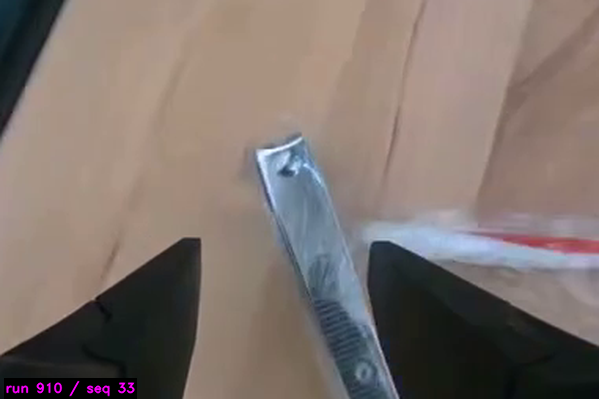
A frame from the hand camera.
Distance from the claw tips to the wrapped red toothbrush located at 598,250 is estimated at 7.8 centimetres.
